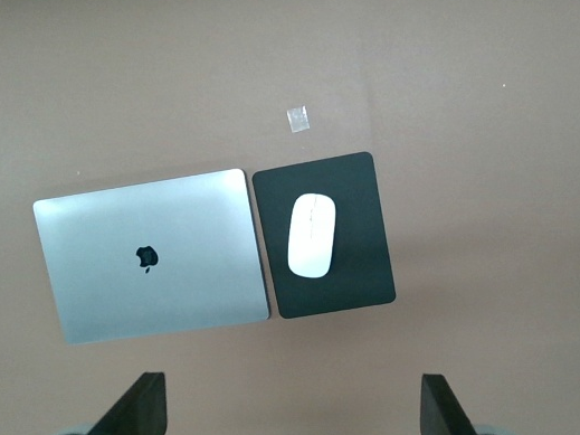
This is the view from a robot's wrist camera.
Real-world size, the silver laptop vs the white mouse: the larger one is the silver laptop.
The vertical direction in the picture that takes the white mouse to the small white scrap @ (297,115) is up.
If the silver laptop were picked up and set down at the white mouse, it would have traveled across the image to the right.
